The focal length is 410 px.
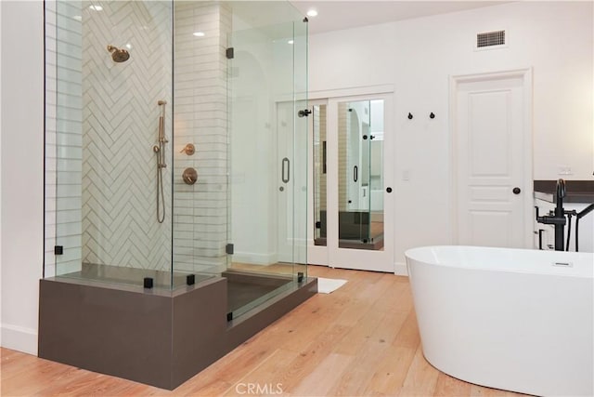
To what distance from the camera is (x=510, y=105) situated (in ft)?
13.2

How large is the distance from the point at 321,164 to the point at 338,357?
9.31 ft

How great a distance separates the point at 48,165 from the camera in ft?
7.57

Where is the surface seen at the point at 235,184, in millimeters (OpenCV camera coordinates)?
(-454, -102, 3037)

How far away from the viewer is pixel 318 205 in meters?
4.84

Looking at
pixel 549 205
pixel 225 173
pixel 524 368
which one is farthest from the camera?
pixel 549 205

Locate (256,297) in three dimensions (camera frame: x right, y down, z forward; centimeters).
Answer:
(-28, 69, 288)

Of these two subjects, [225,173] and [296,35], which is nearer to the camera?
[225,173]

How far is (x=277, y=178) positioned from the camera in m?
3.40

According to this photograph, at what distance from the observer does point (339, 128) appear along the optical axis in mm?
4738

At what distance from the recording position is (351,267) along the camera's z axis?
4715 millimetres

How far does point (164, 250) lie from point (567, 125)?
3.68m

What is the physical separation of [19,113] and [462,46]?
12.6 ft

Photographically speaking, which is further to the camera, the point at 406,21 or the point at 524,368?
the point at 406,21

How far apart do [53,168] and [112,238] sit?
0.51 metres

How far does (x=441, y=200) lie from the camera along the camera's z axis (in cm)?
422

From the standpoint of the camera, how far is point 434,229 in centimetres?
426

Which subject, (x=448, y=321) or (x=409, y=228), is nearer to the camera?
(x=448, y=321)

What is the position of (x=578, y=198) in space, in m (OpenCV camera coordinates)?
(2.02, 0.00, 2.96)

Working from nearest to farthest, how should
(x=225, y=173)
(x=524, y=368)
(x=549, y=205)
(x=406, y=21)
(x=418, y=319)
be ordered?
(x=524, y=368) < (x=418, y=319) < (x=225, y=173) < (x=549, y=205) < (x=406, y=21)

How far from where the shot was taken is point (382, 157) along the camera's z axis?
4520mm

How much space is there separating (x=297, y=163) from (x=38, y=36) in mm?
2038

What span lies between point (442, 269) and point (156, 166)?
1.63 m
